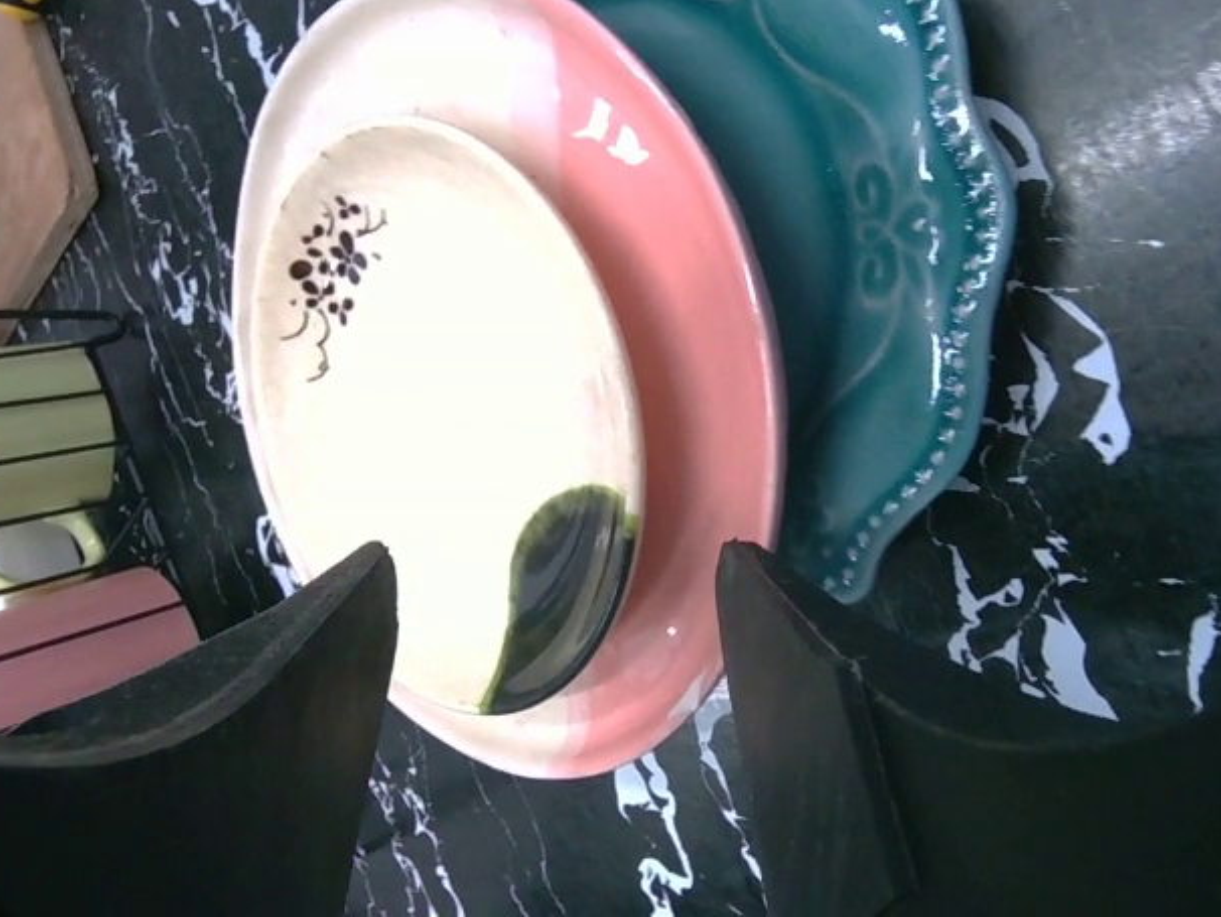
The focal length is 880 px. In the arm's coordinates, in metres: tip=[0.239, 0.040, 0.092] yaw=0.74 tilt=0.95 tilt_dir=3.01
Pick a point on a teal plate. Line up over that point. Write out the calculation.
Teal plate: at (802, 41)
Going straight down, the gripper lands at: (688, 505)
Offset right in the image: about 0.009 m
Offset up in the image: about 0.092 m
Image right, in the arm's axes = (cos(yaw), sin(yaw)) = (cos(0.74), sin(0.74)) = (0.738, 0.674)
Image up, in the arm's axes = (-sin(yaw), cos(yaw)) = (-0.674, 0.738)
Move = offset right * image right + offset up * image up = 0.009 * (0.738, 0.674) + 0.092 * (-0.674, 0.738) = (-0.055, 0.074) m
Target = tip + move = (0.239, 0.040) + (-0.055, 0.074) = (0.184, 0.114) m
Distance to move = sqrt((-0.055)^2 + 0.074^2) = 0.092 m
Lined up before the move (within 0.02 m)? 0.092 >= 0.02, so no
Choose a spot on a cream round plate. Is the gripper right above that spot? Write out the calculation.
Cream round plate: at (446, 418)
Going straight down, the gripper lands at: (688, 505)
Offset right in the image: about -0.082 m
Offset up in the image: about 0.008 m
Image right, in the arm's axes = (cos(yaw), sin(yaw)) = (cos(0.74), sin(0.74)) = (0.738, 0.674)
Image up, in the arm's axes = (-sin(yaw), cos(yaw)) = (-0.674, 0.738)
Move = offset right * image right + offset up * image up = -0.082 * (0.738, 0.674) + 0.008 * (-0.674, 0.738) = (-0.066, -0.049) m
Target = tip + move = (0.239, 0.040) + (-0.066, -0.049) = (0.173, -0.009) m
Distance to move = sqrt((-0.066)^2 + (-0.049)^2) = 0.082 m
Lined up (within 0.02 m)? 0.082 >= 0.02, so no
